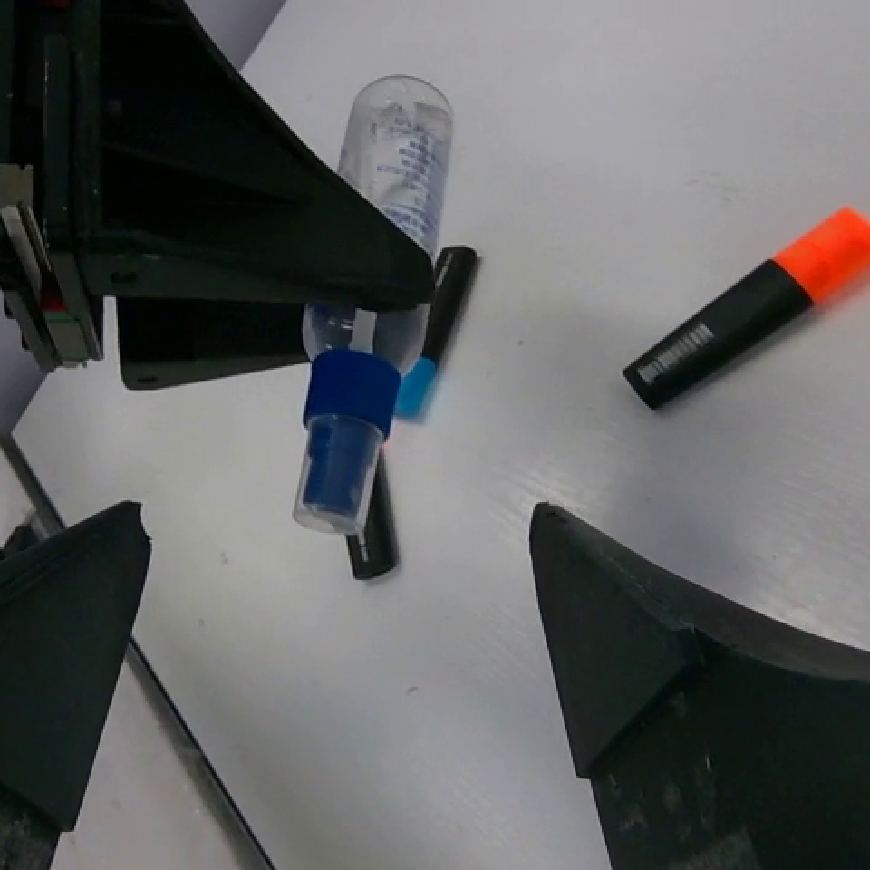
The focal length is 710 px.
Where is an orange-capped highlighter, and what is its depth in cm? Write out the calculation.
Location: (812, 267)
Edge pixels: (738, 283), (773, 332)
Apparent size = √((773 − 738)² + (332 − 283)²) = 60 px
Physical size ≈ 2.4 cm
Distance from the camera = focal length × physical size / apparent size = 710 × 2.4 / 60 = 28.4 cm
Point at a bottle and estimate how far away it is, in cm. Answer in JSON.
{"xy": [394, 158], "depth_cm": 19.0}
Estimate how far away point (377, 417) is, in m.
0.17
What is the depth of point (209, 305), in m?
0.20
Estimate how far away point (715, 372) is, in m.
0.29
